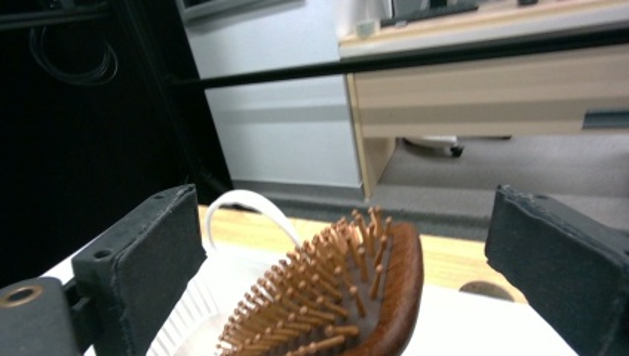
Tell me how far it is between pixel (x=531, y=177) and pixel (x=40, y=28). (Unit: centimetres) They're about 202.1 cm apart.
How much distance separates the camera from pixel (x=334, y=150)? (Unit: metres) I'd say 1.484 m.
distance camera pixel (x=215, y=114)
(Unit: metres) It's about 1.665 m away.
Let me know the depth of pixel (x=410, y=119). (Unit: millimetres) I'd estimate 1300 mm.
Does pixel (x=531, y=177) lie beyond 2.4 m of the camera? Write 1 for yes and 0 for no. 0
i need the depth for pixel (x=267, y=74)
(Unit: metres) Somewhere near 1.084 m.
